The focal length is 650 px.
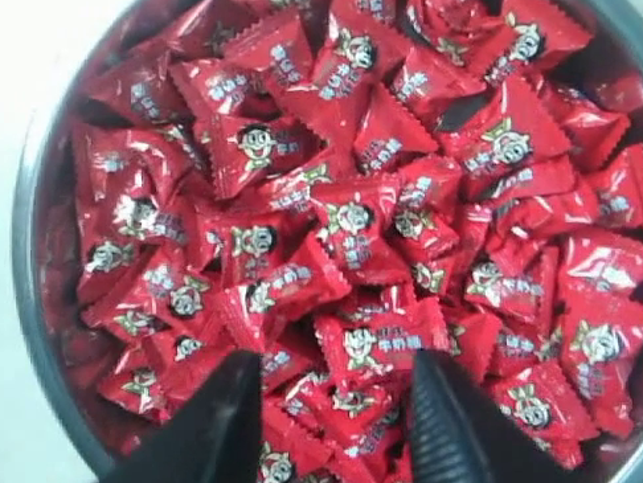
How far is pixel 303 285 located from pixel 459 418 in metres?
0.13

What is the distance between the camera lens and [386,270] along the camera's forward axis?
22.4 centimetres

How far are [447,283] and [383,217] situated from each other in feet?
0.11

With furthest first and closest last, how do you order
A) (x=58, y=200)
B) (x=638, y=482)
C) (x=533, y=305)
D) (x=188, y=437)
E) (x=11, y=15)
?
(x=11, y=15), (x=58, y=200), (x=533, y=305), (x=638, y=482), (x=188, y=437)

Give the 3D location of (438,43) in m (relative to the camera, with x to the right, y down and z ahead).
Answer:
(0.038, -0.065, 0.211)

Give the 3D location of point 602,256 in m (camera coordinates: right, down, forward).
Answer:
(0.091, 0.005, 0.210)

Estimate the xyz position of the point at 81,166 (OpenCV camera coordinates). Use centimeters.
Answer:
(-8.7, -2.8, 24.1)

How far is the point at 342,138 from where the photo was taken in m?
0.22

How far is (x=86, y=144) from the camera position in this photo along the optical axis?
23.9 centimetres

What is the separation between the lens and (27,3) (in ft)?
0.88

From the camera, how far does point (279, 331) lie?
0.727 ft

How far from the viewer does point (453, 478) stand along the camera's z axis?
0.09 metres

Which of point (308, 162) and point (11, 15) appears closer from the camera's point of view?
point (308, 162)

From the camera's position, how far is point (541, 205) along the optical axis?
209 mm

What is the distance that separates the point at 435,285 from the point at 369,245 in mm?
28

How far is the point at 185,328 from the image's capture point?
24.5 cm

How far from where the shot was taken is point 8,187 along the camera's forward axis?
0.923 feet

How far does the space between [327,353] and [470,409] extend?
0.447ft

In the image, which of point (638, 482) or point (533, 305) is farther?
point (533, 305)

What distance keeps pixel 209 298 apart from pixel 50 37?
12.6 cm

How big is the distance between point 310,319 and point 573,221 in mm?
96

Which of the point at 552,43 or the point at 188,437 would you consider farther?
the point at 552,43

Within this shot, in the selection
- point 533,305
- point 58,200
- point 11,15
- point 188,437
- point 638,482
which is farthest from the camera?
point 11,15
